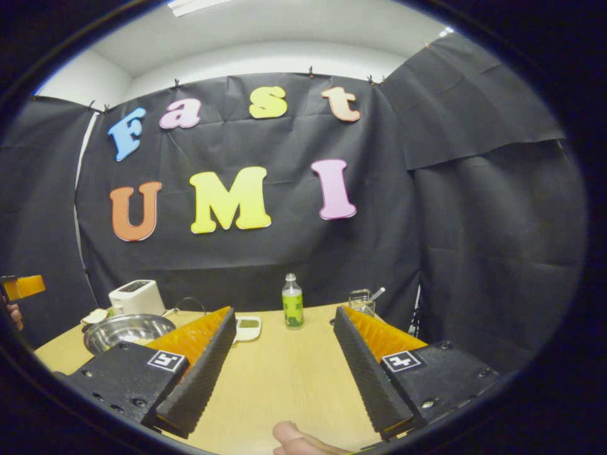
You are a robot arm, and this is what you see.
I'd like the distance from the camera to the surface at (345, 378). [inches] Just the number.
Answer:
12.8
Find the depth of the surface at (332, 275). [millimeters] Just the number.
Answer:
886
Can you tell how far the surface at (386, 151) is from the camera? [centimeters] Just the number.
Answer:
89.7
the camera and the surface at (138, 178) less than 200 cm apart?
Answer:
yep
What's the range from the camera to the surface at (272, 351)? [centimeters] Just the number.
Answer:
45.6
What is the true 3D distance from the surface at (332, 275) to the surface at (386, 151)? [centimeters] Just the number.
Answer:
73.2
